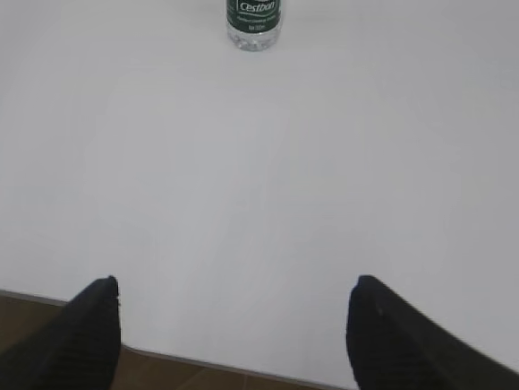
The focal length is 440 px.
**Question:** The bottle, left of the hand or right of it?
**Answer:** right

**Question:** What is the depth value of the bottle, in inches? Round it. Leave out the unit.
**Answer:** 18

**Question:** in gripper frame, up/down to the bottle, in inches? Round it. Leave out the unit. Positive means down.
**Answer:** -2

